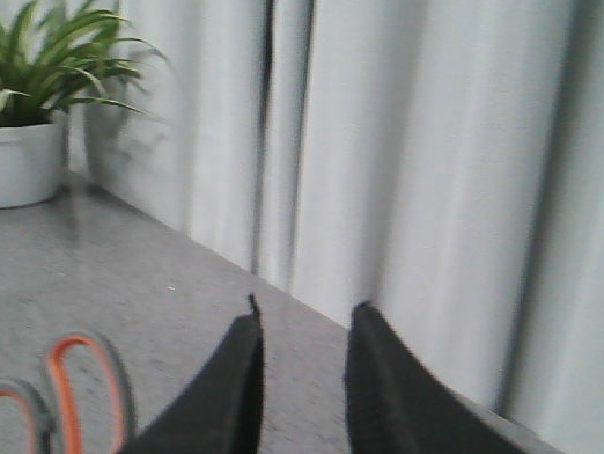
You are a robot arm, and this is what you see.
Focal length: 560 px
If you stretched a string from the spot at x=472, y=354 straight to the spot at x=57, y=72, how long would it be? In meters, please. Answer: About 0.699 m
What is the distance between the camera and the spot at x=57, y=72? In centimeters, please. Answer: About 83.6 cm
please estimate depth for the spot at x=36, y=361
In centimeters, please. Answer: About 52.7 cm
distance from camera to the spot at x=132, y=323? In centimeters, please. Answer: About 59.4 cm
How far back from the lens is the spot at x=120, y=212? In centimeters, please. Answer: About 89.3 cm
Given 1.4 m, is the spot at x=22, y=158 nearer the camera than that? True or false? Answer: True
